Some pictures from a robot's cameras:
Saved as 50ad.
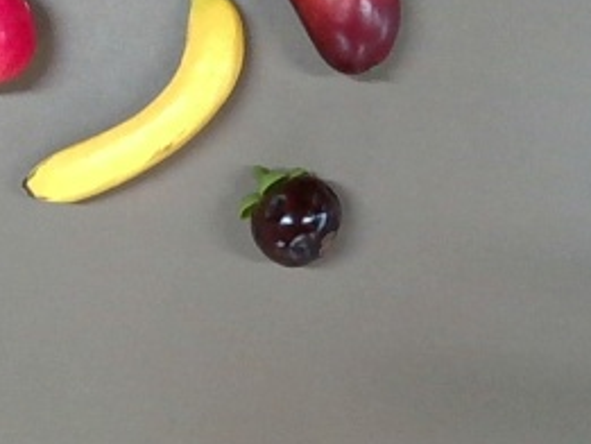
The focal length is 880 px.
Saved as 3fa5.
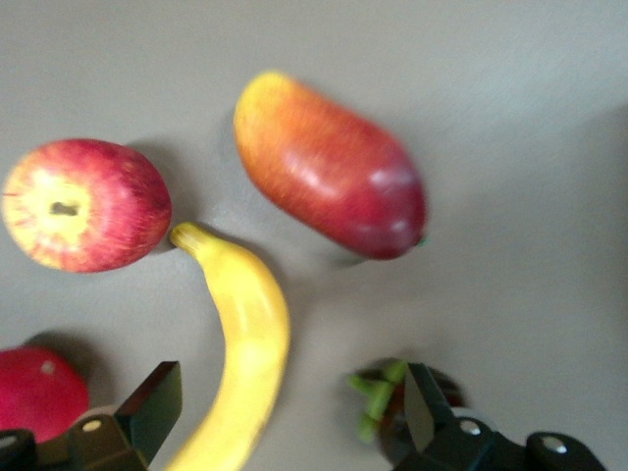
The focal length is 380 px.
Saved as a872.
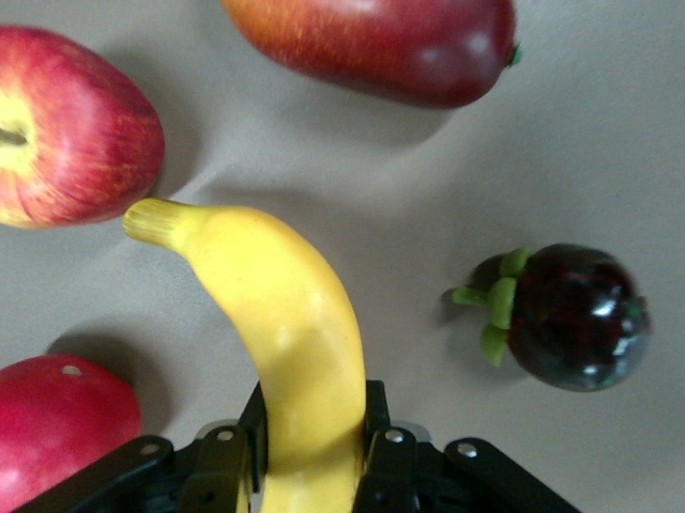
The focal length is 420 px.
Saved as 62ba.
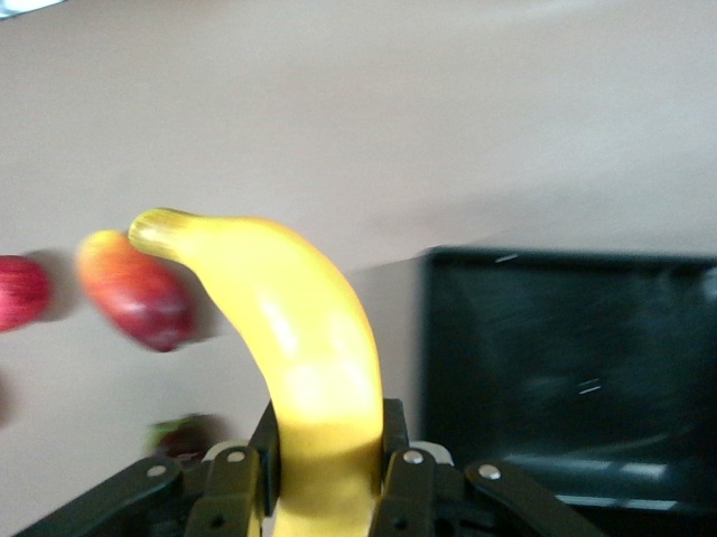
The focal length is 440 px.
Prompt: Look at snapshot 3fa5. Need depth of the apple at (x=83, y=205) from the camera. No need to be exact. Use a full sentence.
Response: The photo places the apple at (x=83, y=205) at a depth of 18 centimetres.

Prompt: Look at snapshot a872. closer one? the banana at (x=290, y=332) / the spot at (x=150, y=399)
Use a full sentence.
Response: Comparing the banana at (x=290, y=332) and the spot at (x=150, y=399), the smaller distance from the camera belongs to the banana at (x=290, y=332).

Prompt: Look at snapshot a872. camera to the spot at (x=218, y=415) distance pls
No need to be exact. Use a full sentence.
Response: The camera sees the spot at (x=218, y=415) at a depth of 22 centimetres.

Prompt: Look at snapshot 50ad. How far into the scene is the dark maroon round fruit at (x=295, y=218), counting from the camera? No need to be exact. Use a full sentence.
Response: The dark maroon round fruit at (x=295, y=218) has a depth from the camera of 56 centimetres.

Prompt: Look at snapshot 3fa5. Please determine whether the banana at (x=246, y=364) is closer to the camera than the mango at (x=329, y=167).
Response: no

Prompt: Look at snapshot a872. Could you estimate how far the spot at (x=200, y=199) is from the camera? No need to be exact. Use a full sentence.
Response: The estimated depth of the spot at (x=200, y=199) from the camera is 20 centimetres.

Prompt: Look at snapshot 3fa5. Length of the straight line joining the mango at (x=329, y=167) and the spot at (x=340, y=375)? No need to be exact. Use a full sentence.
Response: The vector from the mango at (x=329, y=167) to the spot at (x=340, y=375) has a length of 14 centimetres.

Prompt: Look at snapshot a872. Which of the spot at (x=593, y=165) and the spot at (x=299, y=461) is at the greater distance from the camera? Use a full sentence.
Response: Given the spot at (x=593, y=165) and the spot at (x=299, y=461), the farther one from the lens is the spot at (x=593, y=165).

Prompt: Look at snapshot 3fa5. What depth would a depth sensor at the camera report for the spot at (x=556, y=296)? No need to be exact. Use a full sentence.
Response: From where the picture was taken, the spot at (x=556, y=296) is about 25 centimetres away.

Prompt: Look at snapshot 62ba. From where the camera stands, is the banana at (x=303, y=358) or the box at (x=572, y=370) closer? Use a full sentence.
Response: Out of the banana at (x=303, y=358) and the box at (x=572, y=370), closest to the camera is the banana.

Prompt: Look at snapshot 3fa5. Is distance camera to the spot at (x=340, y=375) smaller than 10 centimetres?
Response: no

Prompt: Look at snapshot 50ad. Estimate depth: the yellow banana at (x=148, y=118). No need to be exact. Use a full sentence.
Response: The camera is separated from the yellow banana at (x=148, y=118) by 57 centimetres.

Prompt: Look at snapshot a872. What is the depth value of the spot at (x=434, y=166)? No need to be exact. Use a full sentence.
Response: The spot at (x=434, y=166) appears at a camera distance of 19 centimetres.

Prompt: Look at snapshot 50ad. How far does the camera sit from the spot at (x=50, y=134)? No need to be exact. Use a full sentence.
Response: From where the picture was taken, the spot at (x=50, y=134) is about 61 centimetres away.

